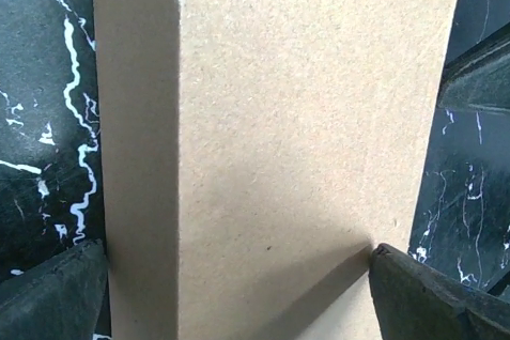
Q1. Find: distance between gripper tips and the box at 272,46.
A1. 71 mm

